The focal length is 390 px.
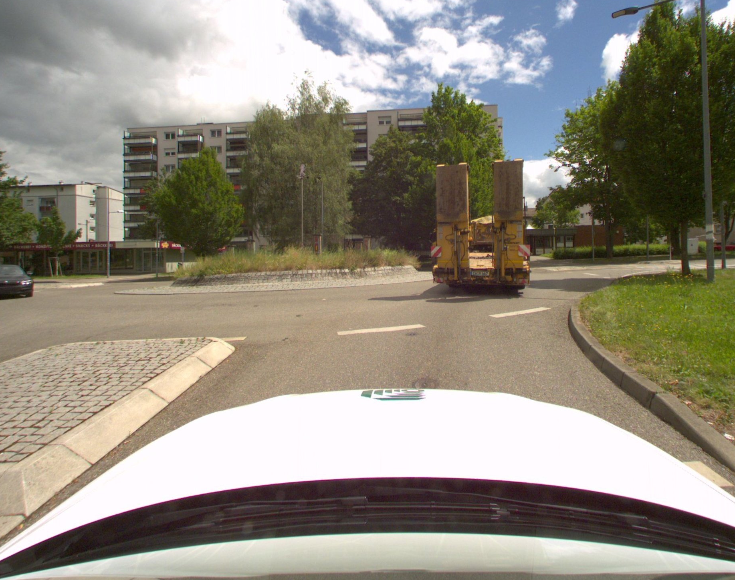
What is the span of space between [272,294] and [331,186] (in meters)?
28.5

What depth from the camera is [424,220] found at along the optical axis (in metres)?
30.8

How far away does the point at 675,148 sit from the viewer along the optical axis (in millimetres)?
11690

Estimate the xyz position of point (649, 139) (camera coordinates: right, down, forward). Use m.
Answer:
(9.56, -5.00, 12.19)

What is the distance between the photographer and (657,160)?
12028mm

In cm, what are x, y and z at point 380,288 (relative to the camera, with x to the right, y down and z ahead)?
(42, -6, 1197)

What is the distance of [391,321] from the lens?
23.5ft

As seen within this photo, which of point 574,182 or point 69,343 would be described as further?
point 574,182

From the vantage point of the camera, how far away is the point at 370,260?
16127 millimetres

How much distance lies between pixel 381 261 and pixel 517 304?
8.50 meters

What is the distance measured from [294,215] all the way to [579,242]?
111 feet

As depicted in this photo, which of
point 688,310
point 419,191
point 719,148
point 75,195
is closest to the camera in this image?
point 688,310

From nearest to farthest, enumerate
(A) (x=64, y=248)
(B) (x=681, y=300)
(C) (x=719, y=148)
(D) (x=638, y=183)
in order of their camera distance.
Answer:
1. (B) (x=681, y=300)
2. (C) (x=719, y=148)
3. (D) (x=638, y=183)
4. (A) (x=64, y=248)

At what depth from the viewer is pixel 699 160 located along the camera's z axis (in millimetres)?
11442

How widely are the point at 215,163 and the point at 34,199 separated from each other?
74.4m

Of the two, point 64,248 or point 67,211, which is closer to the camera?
point 64,248

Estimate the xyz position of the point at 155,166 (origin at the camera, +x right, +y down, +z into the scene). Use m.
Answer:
(-35.60, -20.69, 65.30)

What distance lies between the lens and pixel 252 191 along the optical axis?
4142cm

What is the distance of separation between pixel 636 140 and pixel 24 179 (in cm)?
5644

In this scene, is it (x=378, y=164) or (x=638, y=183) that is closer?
(x=638, y=183)

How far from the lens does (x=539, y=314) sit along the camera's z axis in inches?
290

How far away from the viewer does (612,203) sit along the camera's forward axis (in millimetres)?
32123

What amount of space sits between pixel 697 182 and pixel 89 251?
5327 cm
